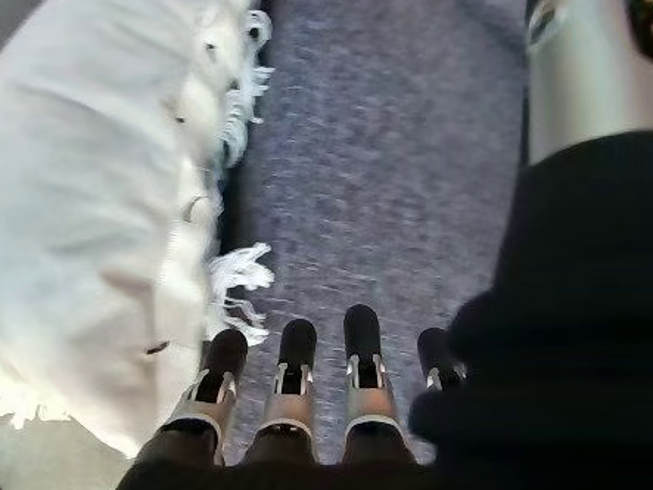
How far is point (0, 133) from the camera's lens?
291 millimetres

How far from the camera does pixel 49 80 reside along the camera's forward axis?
0.291 m

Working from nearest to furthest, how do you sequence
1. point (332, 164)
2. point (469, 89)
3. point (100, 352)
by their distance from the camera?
point (100, 352) → point (332, 164) → point (469, 89)

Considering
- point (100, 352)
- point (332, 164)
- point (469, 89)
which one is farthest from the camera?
point (469, 89)

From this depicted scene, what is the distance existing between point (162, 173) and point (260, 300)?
10.1 cm

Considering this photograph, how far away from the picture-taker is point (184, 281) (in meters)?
0.277

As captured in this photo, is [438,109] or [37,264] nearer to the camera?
[37,264]

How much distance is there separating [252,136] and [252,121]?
0.051ft

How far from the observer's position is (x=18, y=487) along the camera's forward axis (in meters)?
0.499

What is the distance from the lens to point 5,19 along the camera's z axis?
593 millimetres

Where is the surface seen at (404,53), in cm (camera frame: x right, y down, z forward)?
(7.4, -18.0, 41.4)

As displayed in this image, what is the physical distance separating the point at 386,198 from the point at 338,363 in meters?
0.132

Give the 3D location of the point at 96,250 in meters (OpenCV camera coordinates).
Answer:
(-0.128, 0.003, 0.253)

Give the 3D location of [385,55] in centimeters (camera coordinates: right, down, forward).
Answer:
(5.3, -17.1, 39.8)

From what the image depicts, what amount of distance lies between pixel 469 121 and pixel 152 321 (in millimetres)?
353

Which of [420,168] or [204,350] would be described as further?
[420,168]

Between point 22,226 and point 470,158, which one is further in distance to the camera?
point 470,158

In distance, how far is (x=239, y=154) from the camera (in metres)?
0.360

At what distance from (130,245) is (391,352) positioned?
0.185 metres

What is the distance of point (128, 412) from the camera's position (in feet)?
0.766

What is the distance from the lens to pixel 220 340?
0.149 metres

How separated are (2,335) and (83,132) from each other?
0.413ft

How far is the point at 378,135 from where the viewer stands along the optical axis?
36.4cm
